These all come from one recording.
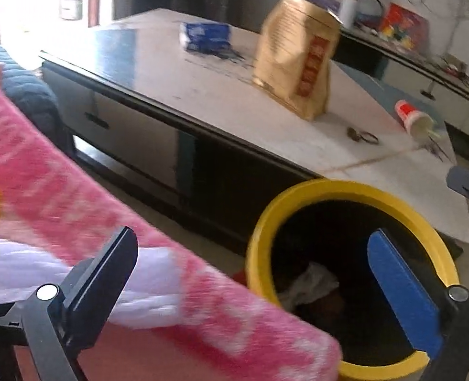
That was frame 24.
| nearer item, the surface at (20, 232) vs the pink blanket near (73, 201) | The surface at (20, 232). |
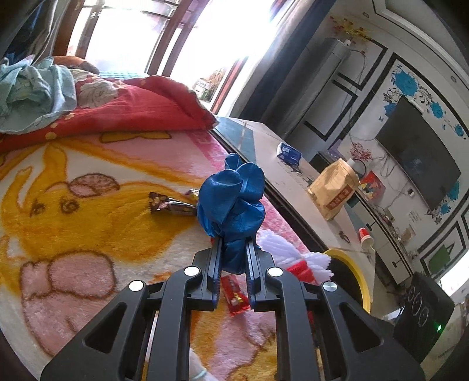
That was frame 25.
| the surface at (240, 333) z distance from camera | 16.2 cm. |
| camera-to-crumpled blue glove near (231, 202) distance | 11.3 cm. |
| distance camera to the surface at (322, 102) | 198.5 cm. |
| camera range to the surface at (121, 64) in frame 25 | 92.1 cm. |
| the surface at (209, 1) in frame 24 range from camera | 177.0 cm. |
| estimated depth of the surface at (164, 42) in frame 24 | 84.7 cm. |
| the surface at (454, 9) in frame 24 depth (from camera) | 126.7 cm. |
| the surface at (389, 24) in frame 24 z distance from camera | 156.3 cm. |
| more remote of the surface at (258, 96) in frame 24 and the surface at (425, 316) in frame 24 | The surface at (258, 96) in frame 24. |
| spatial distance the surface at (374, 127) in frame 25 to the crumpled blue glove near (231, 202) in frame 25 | 242.4 cm. |
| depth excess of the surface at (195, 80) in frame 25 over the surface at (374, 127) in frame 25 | 80.0 cm. |
